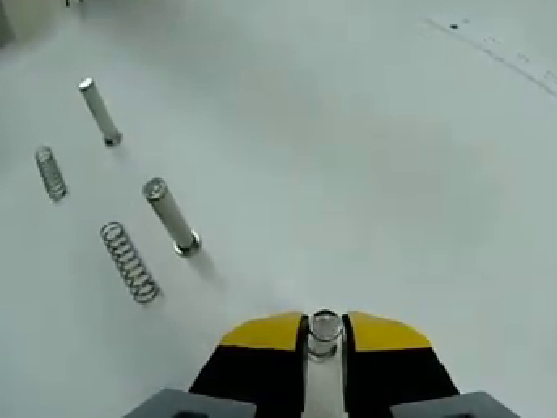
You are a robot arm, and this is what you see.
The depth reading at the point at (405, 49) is 30.6 cm.
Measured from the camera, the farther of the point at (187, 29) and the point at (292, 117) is the point at (187, 29).
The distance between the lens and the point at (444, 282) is 17.9 cm.
